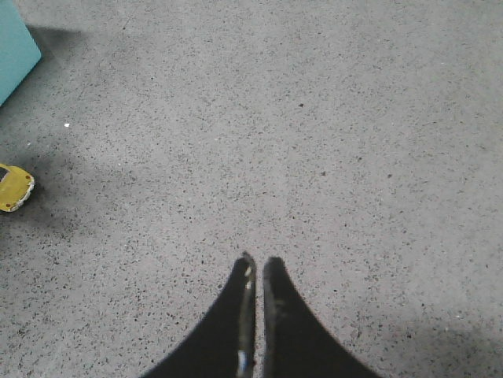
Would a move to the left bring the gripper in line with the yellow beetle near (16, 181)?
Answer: Yep
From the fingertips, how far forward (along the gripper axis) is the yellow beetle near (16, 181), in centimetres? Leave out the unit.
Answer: 26.2
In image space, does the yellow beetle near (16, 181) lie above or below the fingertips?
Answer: Above
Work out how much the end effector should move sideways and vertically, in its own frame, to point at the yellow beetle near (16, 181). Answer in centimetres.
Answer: left by 23.0; down by 6.4
